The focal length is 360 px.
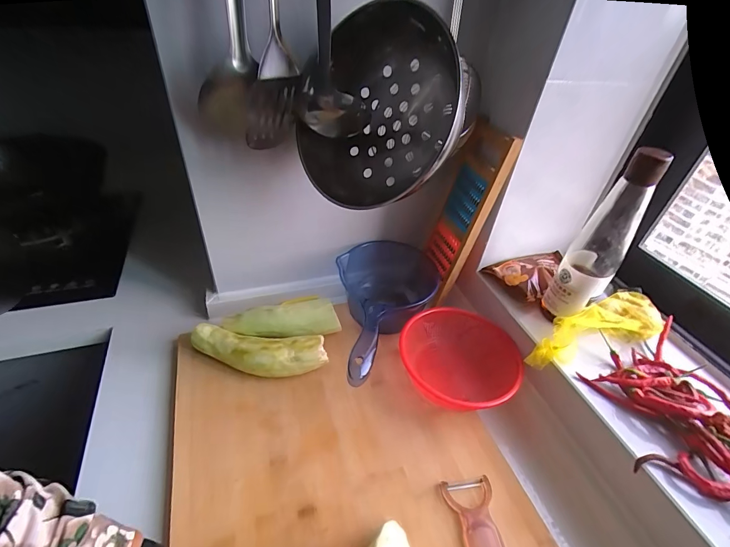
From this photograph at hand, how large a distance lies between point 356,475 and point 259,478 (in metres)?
0.117

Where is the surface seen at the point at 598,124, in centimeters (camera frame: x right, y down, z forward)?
(32.9, -20.9, 50.8)

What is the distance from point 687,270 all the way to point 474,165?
365mm

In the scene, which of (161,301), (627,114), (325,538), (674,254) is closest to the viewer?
(325,538)

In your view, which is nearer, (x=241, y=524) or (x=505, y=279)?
(x=241, y=524)

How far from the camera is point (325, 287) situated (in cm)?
67.1

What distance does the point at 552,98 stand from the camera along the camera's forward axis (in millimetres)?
459

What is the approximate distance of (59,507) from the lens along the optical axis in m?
0.260

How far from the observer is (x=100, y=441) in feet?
1.967

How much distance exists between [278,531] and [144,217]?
79.3 cm

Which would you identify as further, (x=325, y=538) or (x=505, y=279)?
(x=505, y=279)

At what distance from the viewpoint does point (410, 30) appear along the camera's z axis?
394mm

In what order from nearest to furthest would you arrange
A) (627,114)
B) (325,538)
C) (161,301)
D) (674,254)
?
(325,538) → (627,114) → (674,254) → (161,301)

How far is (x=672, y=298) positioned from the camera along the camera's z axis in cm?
57.0

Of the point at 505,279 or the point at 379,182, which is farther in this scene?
the point at 505,279

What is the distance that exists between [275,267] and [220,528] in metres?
0.459

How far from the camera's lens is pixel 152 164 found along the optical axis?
0.773 meters

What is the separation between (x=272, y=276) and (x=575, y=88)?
1.986 feet

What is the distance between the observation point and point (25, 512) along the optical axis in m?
0.242

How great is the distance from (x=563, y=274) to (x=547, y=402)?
0.203m

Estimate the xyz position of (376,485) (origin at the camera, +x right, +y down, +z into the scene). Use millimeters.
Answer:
(15, 259, 442)

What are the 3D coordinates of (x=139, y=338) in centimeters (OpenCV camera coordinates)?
(-38.4, 11.1, 61.6)

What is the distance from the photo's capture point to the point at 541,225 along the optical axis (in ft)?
1.991
